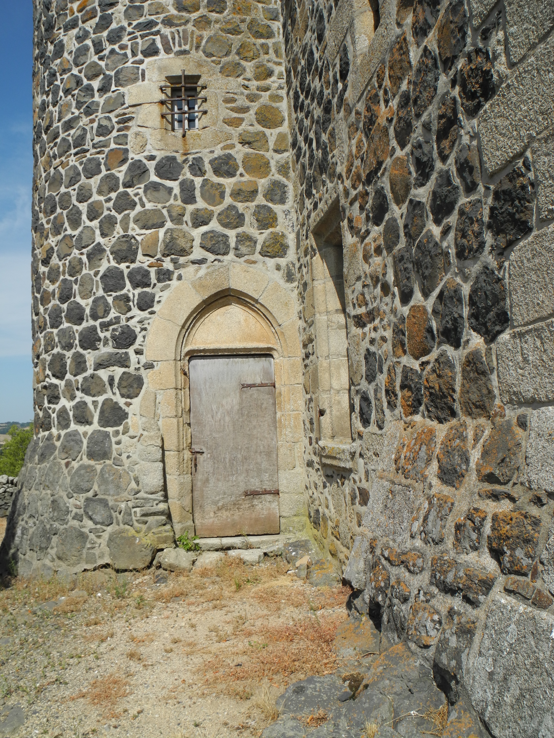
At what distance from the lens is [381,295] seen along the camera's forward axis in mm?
3459

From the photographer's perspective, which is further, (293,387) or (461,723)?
(293,387)

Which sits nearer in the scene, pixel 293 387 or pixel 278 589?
pixel 278 589

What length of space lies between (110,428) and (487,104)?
4.65 meters

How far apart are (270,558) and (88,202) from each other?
4.24 meters

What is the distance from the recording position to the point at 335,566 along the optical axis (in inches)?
187

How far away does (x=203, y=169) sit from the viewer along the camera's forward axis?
6.04m

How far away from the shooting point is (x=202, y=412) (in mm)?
6039

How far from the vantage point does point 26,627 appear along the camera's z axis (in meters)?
4.33

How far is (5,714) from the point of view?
3.05 metres

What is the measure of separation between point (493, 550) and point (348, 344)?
2306 millimetres

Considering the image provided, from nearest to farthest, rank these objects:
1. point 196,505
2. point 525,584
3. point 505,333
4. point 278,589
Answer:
1. point 525,584
2. point 505,333
3. point 278,589
4. point 196,505

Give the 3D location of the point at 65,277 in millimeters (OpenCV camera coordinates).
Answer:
(-2326, -1005, 6207)

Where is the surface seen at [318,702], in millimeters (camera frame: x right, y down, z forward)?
(186, 1505, 2541)

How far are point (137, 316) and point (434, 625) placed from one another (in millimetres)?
4489

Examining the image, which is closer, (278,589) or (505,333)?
(505,333)

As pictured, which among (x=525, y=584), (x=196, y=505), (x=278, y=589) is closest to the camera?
(x=525, y=584)

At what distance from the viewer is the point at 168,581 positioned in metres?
5.21

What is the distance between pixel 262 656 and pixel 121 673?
88cm

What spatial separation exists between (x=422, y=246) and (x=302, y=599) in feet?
9.36

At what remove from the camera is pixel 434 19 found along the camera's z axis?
8.80 feet

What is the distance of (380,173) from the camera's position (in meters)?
3.40

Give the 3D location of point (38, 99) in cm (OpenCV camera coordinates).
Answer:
(-288, -327, 681)
